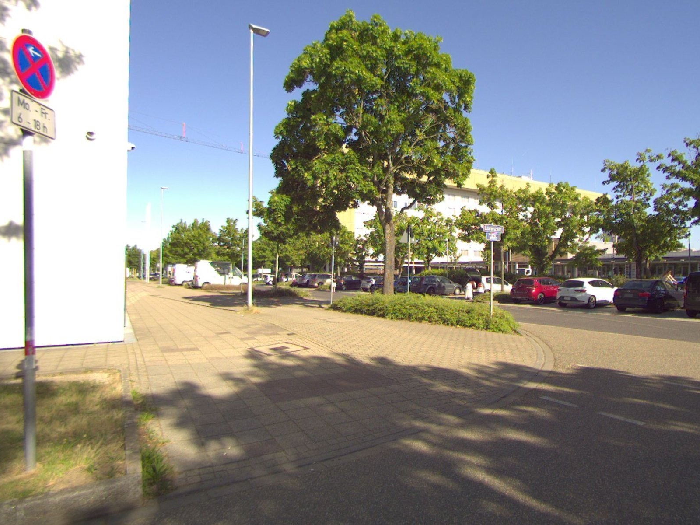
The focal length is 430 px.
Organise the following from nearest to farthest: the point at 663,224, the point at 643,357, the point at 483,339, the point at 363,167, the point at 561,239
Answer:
the point at 643,357, the point at 483,339, the point at 363,167, the point at 663,224, the point at 561,239

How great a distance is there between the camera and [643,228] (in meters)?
26.9

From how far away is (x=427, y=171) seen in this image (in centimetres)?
1620

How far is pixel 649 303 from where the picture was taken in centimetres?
1780

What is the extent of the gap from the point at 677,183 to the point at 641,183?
10.6 ft

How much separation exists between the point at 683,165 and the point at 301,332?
84.8 ft

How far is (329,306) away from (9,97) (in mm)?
13177

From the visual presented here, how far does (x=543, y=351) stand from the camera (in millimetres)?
8143

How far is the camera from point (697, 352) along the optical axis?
25.5 feet

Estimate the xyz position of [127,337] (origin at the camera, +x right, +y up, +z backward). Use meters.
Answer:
(-4.35, -1.42, -8.74)

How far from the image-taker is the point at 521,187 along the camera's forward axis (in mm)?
33890

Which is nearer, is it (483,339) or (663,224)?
(483,339)

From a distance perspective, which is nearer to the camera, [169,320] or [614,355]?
[614,355]

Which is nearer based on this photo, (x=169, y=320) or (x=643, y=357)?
(x=643, y=357)

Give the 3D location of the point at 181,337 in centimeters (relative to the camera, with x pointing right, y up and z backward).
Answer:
(-325, -140, -856)

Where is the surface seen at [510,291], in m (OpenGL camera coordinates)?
(9.09, -1.60, -23.90)

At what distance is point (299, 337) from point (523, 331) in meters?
5.66

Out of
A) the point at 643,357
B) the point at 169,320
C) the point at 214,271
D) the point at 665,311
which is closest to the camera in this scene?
the point at 643,357

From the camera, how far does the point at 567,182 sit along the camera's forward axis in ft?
109

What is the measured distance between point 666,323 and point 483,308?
6.00m

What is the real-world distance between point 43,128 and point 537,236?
35.0 m

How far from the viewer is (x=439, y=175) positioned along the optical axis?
17.0 metres

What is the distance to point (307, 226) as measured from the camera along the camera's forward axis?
52.1 ft
